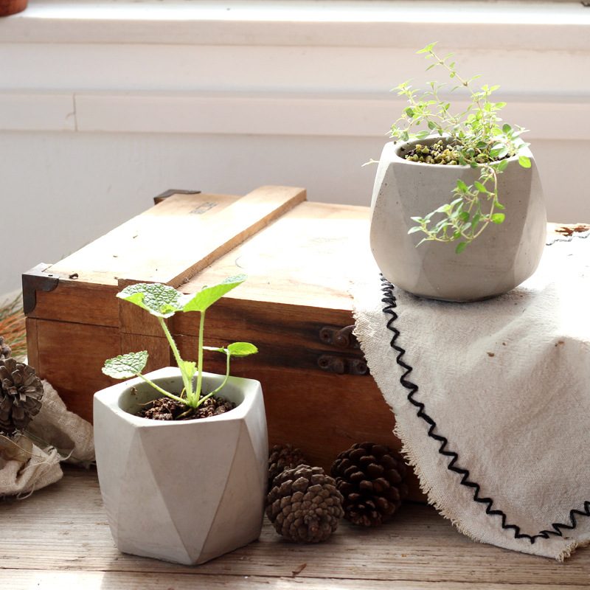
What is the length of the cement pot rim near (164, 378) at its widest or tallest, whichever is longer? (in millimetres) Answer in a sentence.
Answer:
It's 92 millimetres long.
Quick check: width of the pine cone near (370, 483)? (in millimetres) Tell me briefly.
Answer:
Best guess: 51 millimetres.
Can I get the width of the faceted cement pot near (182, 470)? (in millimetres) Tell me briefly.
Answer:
109 millimetres
